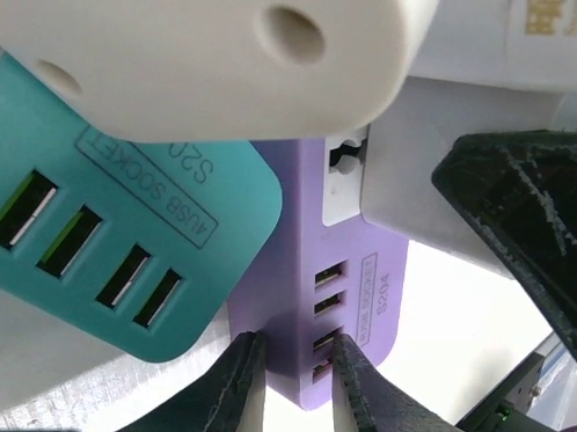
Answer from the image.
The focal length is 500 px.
**Determine the left-right offset of the teal power strip at [114, 228] from the fingertips. In millimetres, please. Reply in plain English.**
29 mm to the left to line up with the teal power strip at [114, 228].

**What distance separates the purple socket at [280, 306] from the camera? In millimetres, please. Reply in plain English.**
Close to 134 mm.

